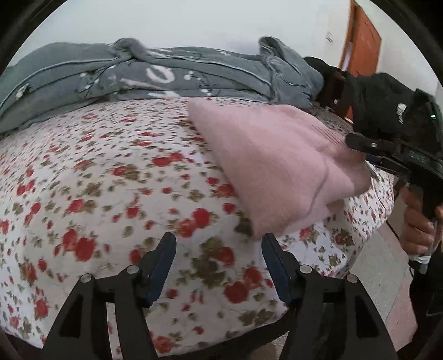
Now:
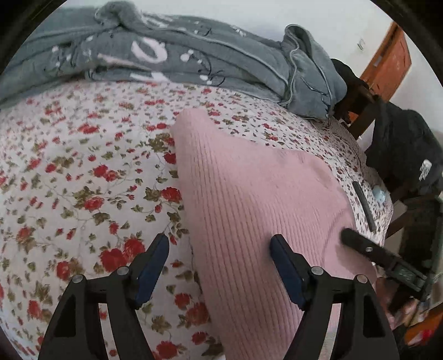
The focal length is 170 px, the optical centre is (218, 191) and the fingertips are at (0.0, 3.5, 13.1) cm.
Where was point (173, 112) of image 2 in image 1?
[188, 110]
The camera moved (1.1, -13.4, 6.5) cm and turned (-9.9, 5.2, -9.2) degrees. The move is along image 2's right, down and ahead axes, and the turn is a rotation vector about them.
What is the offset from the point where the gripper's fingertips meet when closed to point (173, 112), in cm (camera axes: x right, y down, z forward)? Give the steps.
Match in image 1: (188, 110)
Lens distortion: too large to triangulate
Depth ≈ 27.8 cm
Right of the camera ≈ -8.1 cm
Down from the camera ≈ -14.3 cm
Offset = (right, down, depth) - fingertips = (-8.1, -14.3, 27.8) - (0.0, 3.5, 13.1) = (-8.1, -17.8, 14.7) cm
Between the fingers? no
